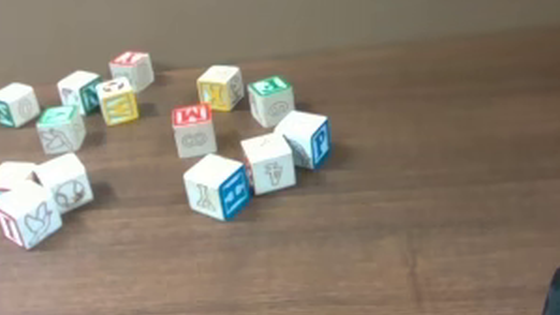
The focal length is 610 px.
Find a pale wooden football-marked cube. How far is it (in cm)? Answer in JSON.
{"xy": [216, 177], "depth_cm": 40.4}
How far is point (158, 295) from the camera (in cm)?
35.5
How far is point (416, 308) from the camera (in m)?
0.32
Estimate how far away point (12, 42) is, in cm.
64.1
